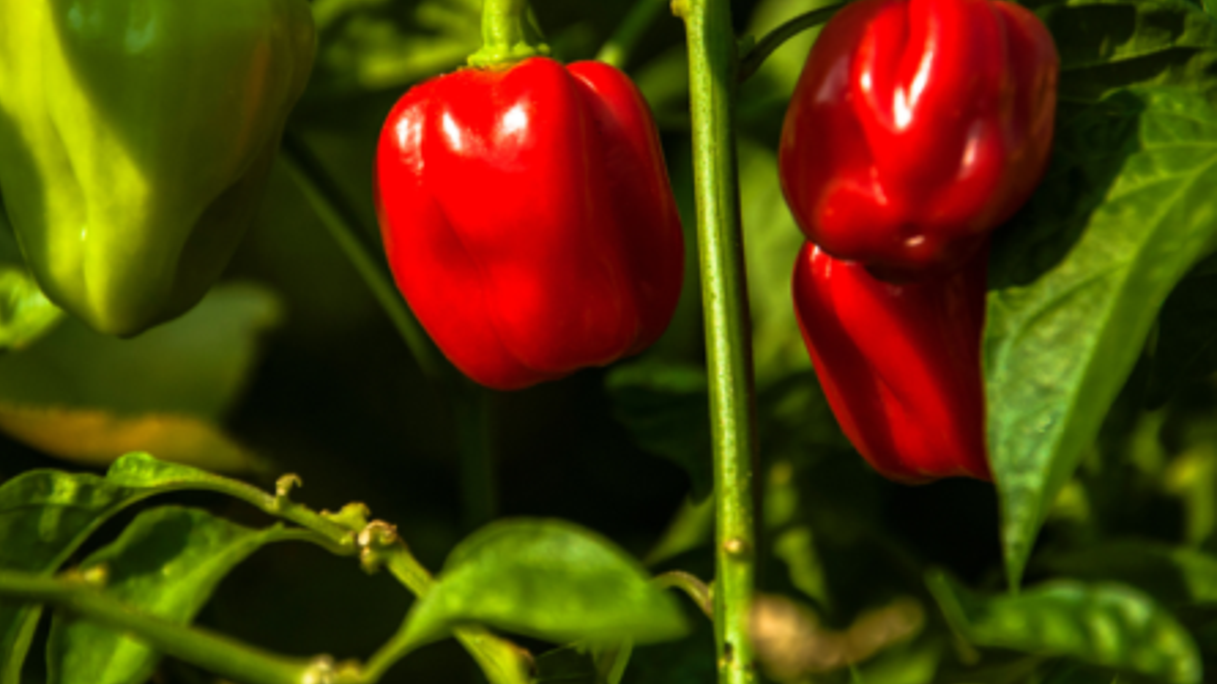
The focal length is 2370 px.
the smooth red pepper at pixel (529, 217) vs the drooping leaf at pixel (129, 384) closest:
smooth red pepper
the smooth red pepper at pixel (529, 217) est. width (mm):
39
